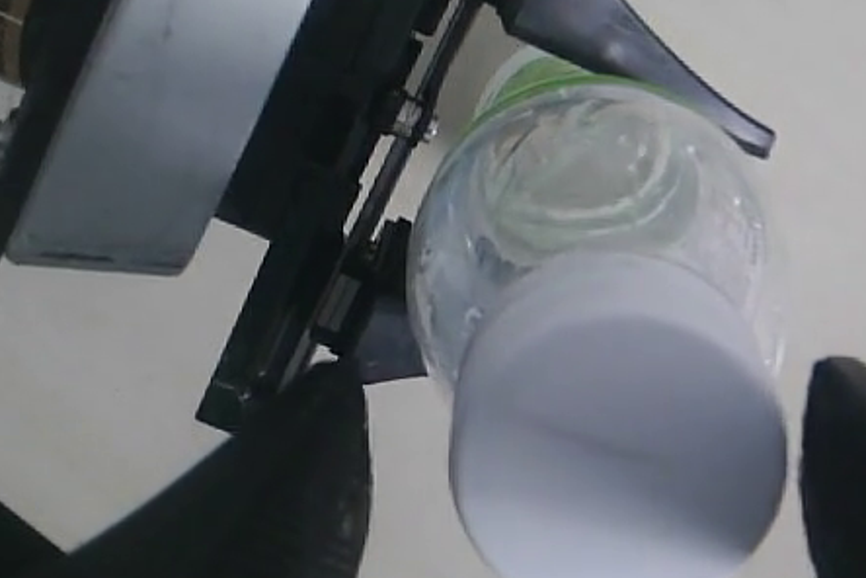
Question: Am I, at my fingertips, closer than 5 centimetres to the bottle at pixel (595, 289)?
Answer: Yes.

